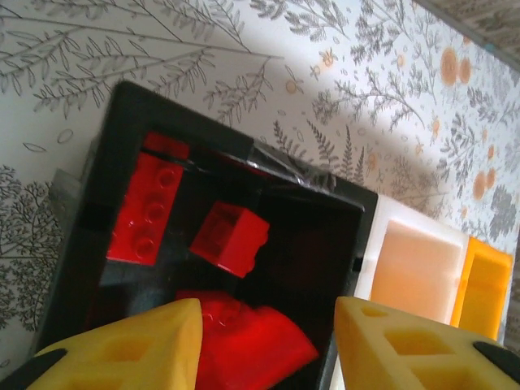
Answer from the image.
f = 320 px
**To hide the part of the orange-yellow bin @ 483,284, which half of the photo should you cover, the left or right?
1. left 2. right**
2

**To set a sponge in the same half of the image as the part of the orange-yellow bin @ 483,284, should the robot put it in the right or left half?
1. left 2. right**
2

